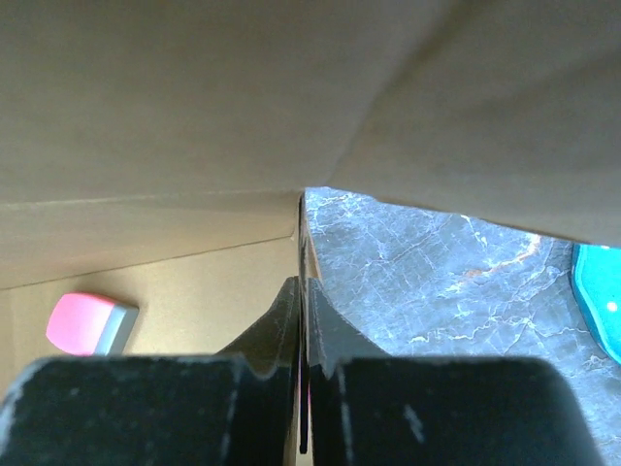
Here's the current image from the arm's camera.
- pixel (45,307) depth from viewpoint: 30 cm.
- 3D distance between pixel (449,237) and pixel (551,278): 9 cm.
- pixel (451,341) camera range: 29 cm.
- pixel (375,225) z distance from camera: 31 cm.
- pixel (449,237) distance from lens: 31 cm.
